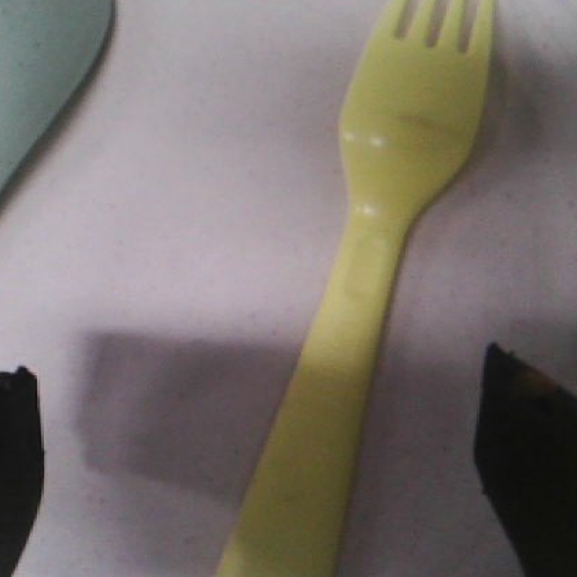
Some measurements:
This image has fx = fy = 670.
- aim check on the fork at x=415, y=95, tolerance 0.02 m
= No.
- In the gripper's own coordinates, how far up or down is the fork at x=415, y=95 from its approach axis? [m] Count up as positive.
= 0.049
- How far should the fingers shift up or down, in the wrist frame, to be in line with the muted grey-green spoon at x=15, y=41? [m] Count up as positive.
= 0.058
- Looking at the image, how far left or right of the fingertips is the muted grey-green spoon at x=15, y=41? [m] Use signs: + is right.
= -0.050
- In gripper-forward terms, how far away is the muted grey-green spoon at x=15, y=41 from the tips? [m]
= 0.048
